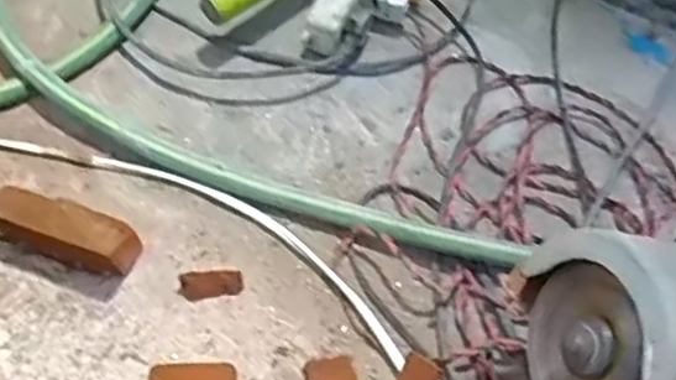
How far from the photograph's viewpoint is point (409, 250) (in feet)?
1.933

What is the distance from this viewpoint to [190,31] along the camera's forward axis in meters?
0.688

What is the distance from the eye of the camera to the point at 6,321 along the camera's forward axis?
562 millimetres

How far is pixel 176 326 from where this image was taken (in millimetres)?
564

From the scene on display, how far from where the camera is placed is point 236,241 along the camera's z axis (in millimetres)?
596

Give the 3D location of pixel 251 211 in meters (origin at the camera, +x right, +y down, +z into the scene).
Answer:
(-0.068, 0.017, 0.599)

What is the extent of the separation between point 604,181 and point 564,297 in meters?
0.237

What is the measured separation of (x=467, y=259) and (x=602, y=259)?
0.653ft

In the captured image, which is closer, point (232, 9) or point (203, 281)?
point (203, 281)

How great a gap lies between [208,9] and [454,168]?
0.245 metres

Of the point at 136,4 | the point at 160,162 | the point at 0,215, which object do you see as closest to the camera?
the point at 0,215

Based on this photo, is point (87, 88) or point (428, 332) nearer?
point (428, 332)

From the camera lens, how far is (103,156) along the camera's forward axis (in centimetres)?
61.8

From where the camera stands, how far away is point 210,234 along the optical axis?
0.596 m

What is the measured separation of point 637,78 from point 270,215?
0.370 metres

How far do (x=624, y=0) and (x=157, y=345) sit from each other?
0.544 m

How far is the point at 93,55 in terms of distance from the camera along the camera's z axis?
65.0 centimetres

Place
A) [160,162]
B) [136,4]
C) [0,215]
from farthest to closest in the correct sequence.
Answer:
[136,4] > [160,162] > [0,215]

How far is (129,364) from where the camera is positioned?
0.552 meters

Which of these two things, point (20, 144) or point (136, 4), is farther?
point (136, 4)

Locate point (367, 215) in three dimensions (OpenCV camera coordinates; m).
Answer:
(0.023, 0.020, 0.581)

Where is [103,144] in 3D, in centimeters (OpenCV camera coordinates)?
(-19.0, -3.7, 61.7)

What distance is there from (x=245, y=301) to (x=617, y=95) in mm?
377
